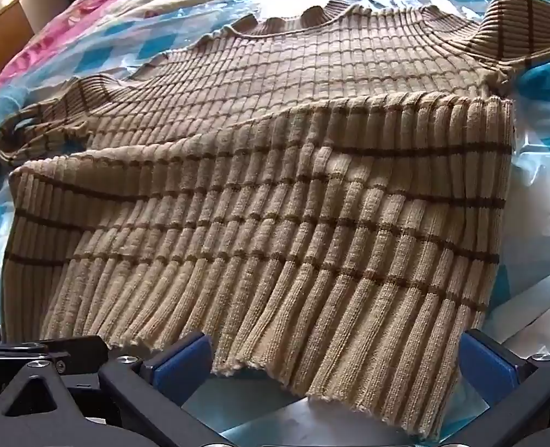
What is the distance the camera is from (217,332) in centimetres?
18.4

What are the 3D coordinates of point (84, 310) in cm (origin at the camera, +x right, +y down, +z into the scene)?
(-11.2, 4.8, 21.2)

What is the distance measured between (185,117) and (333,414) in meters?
0.28

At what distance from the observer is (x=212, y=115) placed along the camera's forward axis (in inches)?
13.22

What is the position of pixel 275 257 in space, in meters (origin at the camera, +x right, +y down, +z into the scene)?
(0.000, 0.016, 0.196)

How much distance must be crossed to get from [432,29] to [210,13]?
0.35 metres

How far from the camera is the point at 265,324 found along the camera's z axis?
0.17m

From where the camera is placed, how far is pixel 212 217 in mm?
229

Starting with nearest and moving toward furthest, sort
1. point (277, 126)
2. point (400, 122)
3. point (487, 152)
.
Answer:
point (487, 152) → point (400, 122) → point (277, 126)

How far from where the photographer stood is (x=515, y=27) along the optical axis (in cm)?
25.3

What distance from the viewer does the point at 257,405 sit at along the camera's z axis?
16.8cm

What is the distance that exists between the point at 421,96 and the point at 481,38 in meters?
0.13

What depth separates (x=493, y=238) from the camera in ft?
0.56

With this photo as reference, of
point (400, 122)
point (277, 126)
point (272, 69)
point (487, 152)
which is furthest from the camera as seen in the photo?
point (272, 69)

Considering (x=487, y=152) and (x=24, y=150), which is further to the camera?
(x=24, y=150)

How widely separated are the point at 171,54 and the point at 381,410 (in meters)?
0.46

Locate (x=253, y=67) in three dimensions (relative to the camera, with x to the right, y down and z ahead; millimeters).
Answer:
(-25, -151, 376)

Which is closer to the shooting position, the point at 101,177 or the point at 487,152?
the point at 487,152

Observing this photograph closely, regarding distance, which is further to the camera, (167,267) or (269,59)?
(269,59)

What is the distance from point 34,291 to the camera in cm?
23.0

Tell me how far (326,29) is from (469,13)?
16.1cm

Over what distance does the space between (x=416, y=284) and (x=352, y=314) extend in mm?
32

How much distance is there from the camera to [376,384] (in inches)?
5.85
